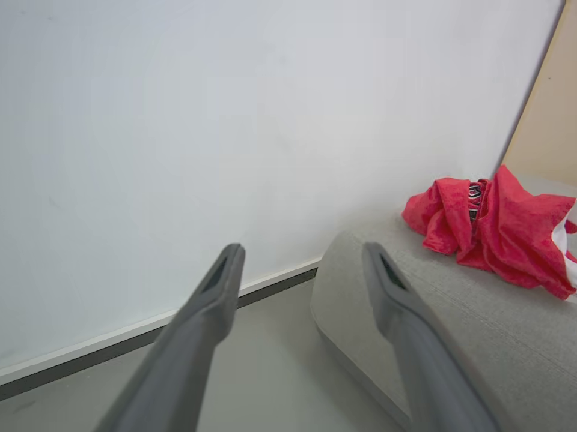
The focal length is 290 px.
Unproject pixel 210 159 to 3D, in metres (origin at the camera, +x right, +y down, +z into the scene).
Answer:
(-0.149, -0.108, 0.567)

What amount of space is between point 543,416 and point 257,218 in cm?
58.5

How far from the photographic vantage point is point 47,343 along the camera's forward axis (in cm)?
51.6

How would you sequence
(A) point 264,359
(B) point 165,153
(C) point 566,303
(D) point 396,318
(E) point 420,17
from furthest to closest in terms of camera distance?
1. (E) point 420,17
2. (A) point 264,359
3. (B) point 165,153
4. (C) point 566,303
5. (D) point 396,318

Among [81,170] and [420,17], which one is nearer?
[81,170]

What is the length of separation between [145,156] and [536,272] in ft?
1.965

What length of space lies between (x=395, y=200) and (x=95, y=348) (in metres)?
0.950

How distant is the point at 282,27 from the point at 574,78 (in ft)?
4.285

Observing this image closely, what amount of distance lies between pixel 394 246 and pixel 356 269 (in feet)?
0.251

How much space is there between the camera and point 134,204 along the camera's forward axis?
1.700ft

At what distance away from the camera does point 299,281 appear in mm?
886

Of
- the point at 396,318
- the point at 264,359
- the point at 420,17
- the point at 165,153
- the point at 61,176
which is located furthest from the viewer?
the point at 420,17

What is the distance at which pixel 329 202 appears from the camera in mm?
827

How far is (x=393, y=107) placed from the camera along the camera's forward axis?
2.682ft

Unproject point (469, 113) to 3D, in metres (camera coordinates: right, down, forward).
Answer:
(0.686, -0.388, 1.091)

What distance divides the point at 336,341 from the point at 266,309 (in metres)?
0.267

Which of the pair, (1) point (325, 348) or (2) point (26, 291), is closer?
(2) point (26, 291)

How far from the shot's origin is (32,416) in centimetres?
47.9

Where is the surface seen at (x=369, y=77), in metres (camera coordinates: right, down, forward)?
(0.200, -0.339, 0.723)

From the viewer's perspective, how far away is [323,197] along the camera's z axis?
0.805 metres

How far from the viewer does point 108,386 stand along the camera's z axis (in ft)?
1.793

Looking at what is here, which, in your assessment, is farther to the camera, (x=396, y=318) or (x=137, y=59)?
(x=137, y=59)

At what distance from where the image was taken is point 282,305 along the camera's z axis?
0.806 metres
